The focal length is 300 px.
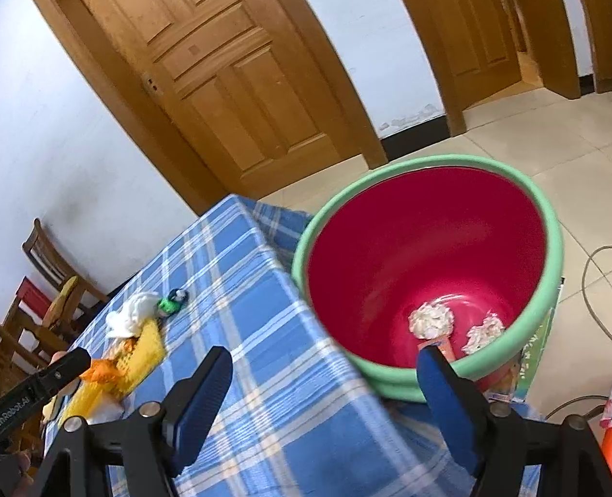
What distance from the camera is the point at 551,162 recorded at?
84.2 cm

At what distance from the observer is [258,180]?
1.64 m

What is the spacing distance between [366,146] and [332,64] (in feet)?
1.39

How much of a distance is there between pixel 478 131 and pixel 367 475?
1.51m

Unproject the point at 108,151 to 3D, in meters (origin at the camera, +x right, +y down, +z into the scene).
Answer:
(-0.990, -0.506, 1.193)

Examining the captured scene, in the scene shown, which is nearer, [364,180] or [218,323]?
[218,323]

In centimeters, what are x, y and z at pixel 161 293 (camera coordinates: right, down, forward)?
(-19.9, 5.8, 37.0)

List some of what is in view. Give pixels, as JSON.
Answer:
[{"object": "cable", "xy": [584, 286]}]

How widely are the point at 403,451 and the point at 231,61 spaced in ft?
5.03

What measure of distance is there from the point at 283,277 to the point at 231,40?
1375mm

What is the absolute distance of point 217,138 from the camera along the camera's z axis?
57.77 inches

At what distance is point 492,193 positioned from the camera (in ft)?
0.85

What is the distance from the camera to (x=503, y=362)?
0.506 ft

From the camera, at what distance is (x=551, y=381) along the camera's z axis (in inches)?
17.19

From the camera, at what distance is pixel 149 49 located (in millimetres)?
1096

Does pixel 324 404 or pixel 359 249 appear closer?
pixel 324 404

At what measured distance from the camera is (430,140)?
49.99 inches

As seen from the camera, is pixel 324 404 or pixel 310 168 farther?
pixel 310 168
